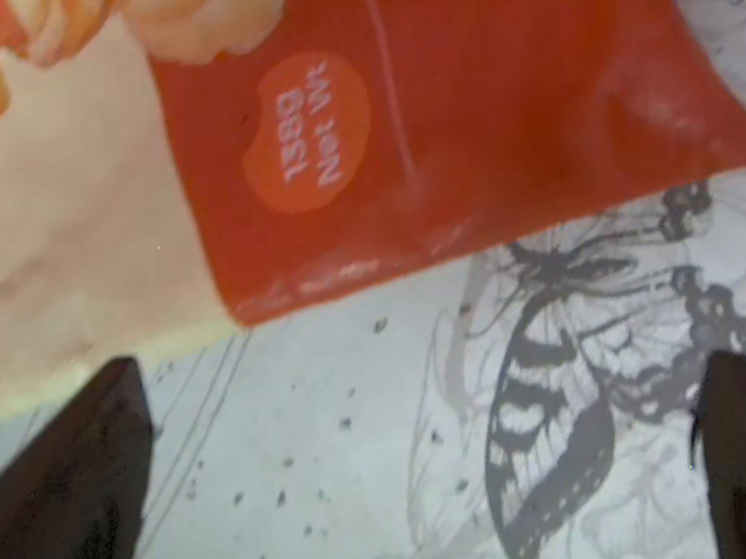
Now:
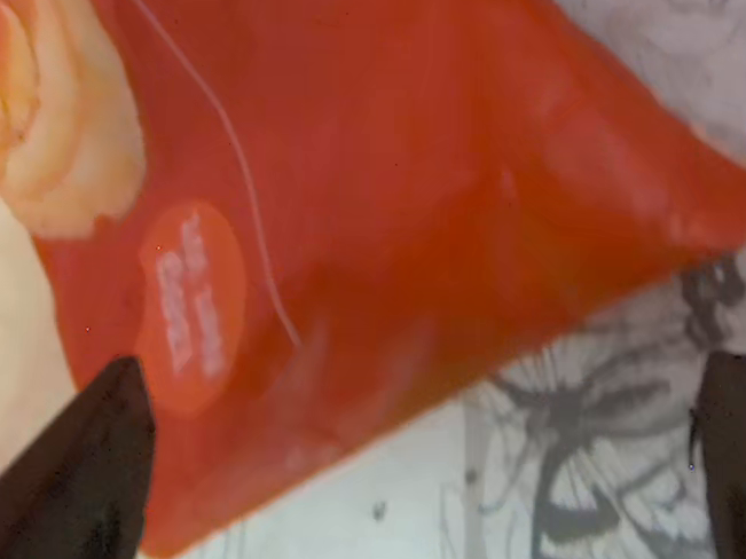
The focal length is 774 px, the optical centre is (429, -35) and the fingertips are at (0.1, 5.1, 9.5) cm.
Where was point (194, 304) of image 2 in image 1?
[314, 130]
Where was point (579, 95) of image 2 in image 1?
[657, 31]
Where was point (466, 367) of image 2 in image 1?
[531, 218]
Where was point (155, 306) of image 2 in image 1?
[269, 129]
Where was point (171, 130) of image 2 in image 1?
out of view
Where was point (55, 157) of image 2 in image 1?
out of view
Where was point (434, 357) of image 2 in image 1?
[511, 205]
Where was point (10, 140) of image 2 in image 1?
out of view
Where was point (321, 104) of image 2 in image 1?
[462, 0]
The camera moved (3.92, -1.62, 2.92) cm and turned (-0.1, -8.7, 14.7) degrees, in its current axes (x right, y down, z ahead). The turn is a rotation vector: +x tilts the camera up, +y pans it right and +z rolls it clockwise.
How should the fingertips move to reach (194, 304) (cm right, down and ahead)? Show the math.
Same point in image 1: (314, 130)
Lens distortion: small
Without the rotation = (314, 130) rotated by (0.1, 8.7, -14.7) degrees = (476, 136)
Parallax in x = 476 - 194 = 282 px
Pixels from centre = 476 - 429 = 47 px
Depth = (focal length * move right - pixels from centre * move ahead) / parallax = (774 * 3.92 - 47 * 2.92) / 282 = (3034.08 - 137.24) / 282 = 2896.84 / 282 = 10.3 cm
Right of the camera ≈ -3.1 cm
Down from the camera ≈ 4.2 cm
From the fingertips = (right, down, depth) - fingertips = (-3.1, 4.2, 10.3) - (0.1, 5.1, 9.5) = (-3.2, -0.9, 0.8) cm
Between the fingers? maybe
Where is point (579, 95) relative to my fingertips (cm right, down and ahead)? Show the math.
Same point in image 1: (657, 31)
Lens distortion: small
Without the rotation = (657, 31) rotated by (0.1, 8.7, -14.7) degrees = (800, -46)
Parallax in x = 800 - 579 = 221 px
Pixels from centre = 800 - 429 = 371 px
Depth = (focal length * move right - pixels from centre * move ahead) / parallax = (774 * 3.92 - 371 * 2.92) / 221 = (3034.08 - 1083.32) / 221 = 1950.76 / 221 = 8.8 cm
Right of the camera = (x - centre x) * depth / focal length = (579 - 429) * 8.8 / 774 = 1.7 cm
Down from the camera = (y - centre y) * depth / focal length = (95 - (-35)) * 8.8 / 774 = 1.5 cm
From the fingertips = (right, down, depth) - fingertips = (1.7, 1.5, 8.8) - (0.1, 5.1, 9.5) = (1.6, -3.6, -0.7) cm
Between the fingers? no
